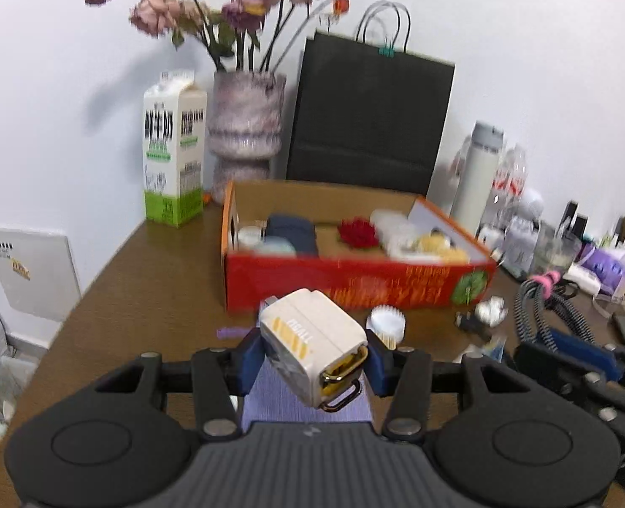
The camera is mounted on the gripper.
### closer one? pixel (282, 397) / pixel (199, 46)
pixel (282, 397)

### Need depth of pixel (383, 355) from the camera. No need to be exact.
107 mm

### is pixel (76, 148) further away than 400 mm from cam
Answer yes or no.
yes

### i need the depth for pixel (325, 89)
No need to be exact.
466 mm

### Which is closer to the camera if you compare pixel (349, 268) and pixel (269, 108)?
pixel (349, 268)

